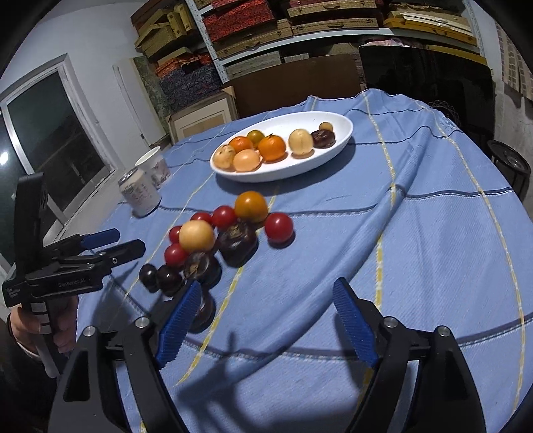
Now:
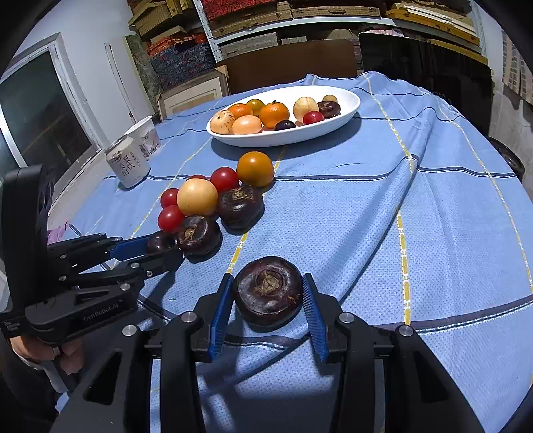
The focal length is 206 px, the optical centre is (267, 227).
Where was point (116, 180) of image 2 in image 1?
[130, 207]
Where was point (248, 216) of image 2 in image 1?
[242, 252]
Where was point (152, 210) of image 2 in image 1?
[162, 241]
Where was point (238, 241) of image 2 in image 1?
[235, 274]
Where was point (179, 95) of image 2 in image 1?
[189, 116]
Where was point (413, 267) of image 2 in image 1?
[387, 299]
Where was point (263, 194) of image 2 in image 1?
[257, 231]
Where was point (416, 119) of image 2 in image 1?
[410, 141]
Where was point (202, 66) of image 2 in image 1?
[209, 87]
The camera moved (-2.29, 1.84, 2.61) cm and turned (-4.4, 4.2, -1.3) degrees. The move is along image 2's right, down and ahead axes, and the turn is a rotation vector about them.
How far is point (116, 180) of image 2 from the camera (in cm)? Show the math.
Same point in image 1: (130, 207)
Lens distortion: too large to triangulate
Estimated depth ≈ 36.4 cm
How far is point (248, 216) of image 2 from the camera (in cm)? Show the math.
Same point in image 1: (242, 252)
Lens distortion: small
Corrected for the turn = (242, 252) rotated by (4.4, -4.2, 1.3) degrees = (226, 236)
Disparity in x = 226 - 248 = -22 px
Pixels from centre = 226 - 267 = -41 px
Depth = (focal length × move right - pixels from centre × move ahead) / disparity = (206 × (-2.29) - (-41) × 2.61) / (-22) = (-471.74 - (-107.01)) / (-22) = -364.73 / (-22) = 16.6 cm
